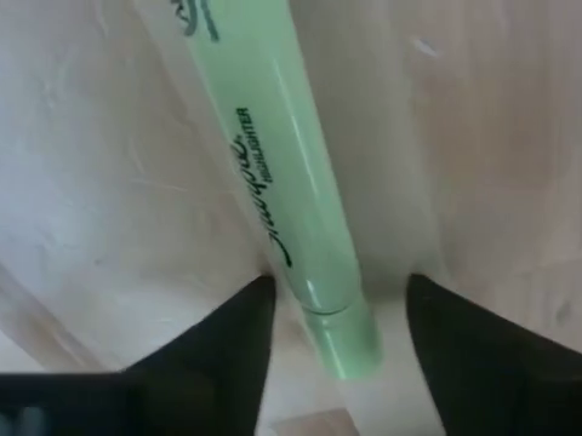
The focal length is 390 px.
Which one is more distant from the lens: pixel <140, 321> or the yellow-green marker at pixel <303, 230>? Pixel <140, 321>.
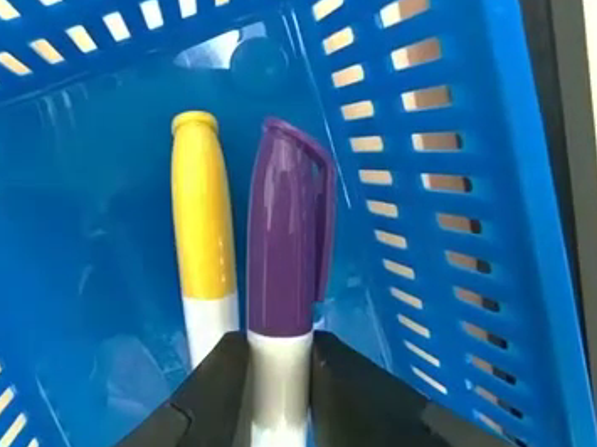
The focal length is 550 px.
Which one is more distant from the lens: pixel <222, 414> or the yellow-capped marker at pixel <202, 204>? The yellow-capped marker at pixel <202, 204>.
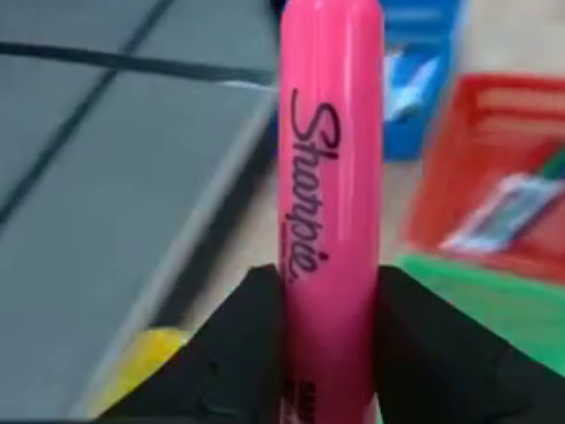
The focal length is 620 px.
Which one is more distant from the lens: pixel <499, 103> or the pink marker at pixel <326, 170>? Pixel <499, 103>.
